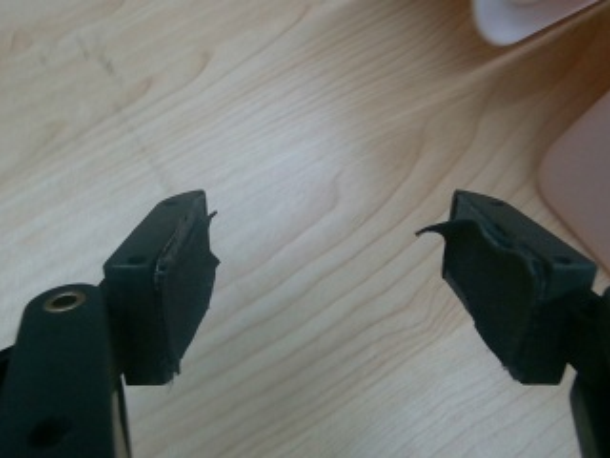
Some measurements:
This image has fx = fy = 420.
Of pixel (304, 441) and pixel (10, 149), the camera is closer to pixel (304, 441).
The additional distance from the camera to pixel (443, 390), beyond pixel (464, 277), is 7.0 centimeters.
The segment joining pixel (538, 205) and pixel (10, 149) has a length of 25.8 centimeters.
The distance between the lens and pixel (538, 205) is 20.0 centimeters.
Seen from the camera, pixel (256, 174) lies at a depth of 20.0 centimeters.
